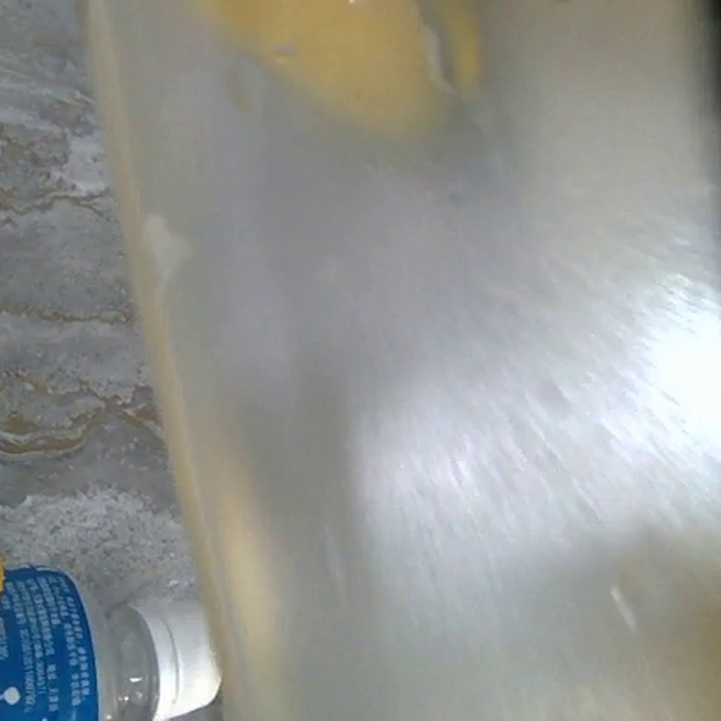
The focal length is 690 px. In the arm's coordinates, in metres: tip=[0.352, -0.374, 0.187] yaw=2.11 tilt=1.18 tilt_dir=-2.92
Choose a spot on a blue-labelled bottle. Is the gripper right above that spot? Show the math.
Blue-labelled bottle: pixel (50, 651)
Going straight down, the gripper lands at: (76, 655)
Offset right in the image ≈ -0.007 m
Offset up in the image ≈ 0.001 m
Image right, in the arm's axes = (cos(yaw), sin(yaw)) = (cos(2.11), sin(2.11)) = (-0.513, 0.858)
Image up, in the arm's axes = (-sin(yaw), cos(yaw)) = (-0.858, -0.513)
Move = offset right × image right + offset up × image up = -0.007 × (-0.513, 0.858) + 0.001 × (-0.858, -0.513) = (0.003, -0.007) m
New position = tip + move = (0.352, -0.374) + (0.003, -0.007) = (0.355, -0.381) m
Length of the move = √(0.003² + (-0.007)²) = 0.008 m
Lined up (within 0.02 m)? 0.008 < 0.02, so yes
